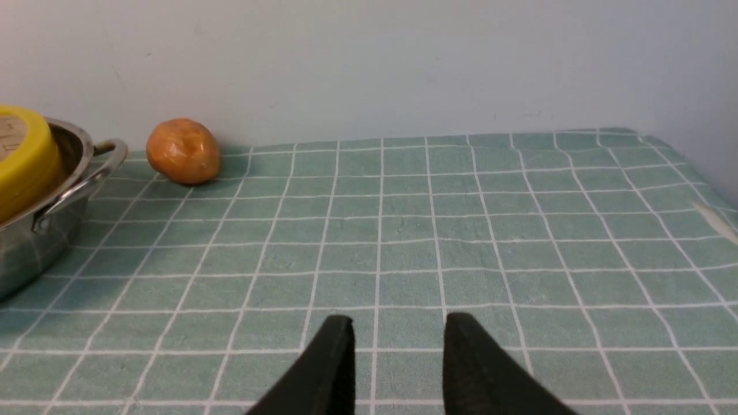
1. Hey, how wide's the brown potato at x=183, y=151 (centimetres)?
7.2 centimetres
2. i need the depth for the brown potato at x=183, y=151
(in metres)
0.496 metres
